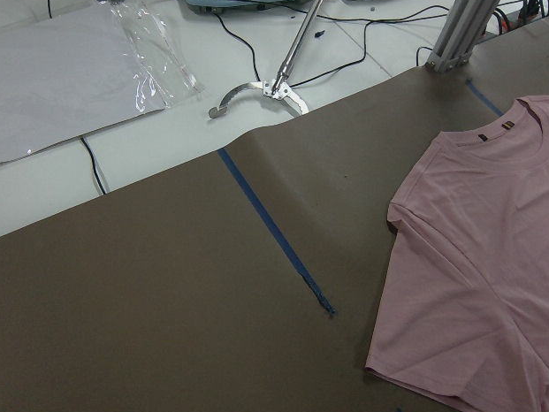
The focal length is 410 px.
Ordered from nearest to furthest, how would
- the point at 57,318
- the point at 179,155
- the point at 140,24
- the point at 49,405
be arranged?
the point at 49,405 < the point at 57,318 < the point at 179,155 < the point at 140,24

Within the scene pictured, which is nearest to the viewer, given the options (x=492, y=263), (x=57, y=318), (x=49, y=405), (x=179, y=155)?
(x=49, y=405)

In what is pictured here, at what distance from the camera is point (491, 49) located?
692 millimetres

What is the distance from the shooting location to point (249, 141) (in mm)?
542

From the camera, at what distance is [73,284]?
1.400 ft

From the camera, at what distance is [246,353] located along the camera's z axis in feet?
1.325

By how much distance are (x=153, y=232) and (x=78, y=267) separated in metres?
0.085

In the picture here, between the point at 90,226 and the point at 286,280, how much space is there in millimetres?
228

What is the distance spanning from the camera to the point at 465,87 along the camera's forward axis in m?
0.636

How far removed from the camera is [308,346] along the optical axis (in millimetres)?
412

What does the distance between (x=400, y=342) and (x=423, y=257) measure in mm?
106

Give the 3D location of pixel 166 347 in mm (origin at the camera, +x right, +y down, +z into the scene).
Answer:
(-105, 139, 401)

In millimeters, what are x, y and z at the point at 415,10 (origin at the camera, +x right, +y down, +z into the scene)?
(314, -438, 920)

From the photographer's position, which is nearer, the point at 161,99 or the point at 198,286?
the point at 198,286

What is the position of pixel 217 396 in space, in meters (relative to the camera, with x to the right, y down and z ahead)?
(-0.053, 0.177, 0.381)

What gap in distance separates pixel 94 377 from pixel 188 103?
0.477 m

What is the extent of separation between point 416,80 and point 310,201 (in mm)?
290

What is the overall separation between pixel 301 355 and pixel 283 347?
19mm

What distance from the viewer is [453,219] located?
0.502 metres

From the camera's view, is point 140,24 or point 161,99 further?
point 140,24

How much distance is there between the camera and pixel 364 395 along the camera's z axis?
15.39 inches

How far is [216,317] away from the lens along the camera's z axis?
0.420m

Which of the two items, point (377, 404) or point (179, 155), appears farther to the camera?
point (179, 155)
